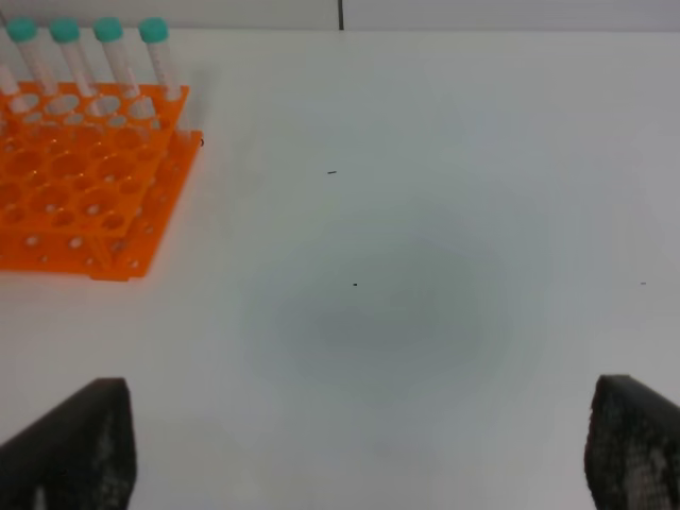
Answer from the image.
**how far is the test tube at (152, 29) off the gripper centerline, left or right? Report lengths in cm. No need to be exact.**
Approximately 13 centimetres to the left.

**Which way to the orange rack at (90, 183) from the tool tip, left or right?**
It's left for the orange rack at (90, 183).

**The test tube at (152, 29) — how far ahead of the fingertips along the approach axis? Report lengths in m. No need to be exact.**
I'd say 0.41 metres.

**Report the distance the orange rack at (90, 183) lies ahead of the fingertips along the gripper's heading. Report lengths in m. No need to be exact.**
The orange rack at (90, 183): 0.36 metres.

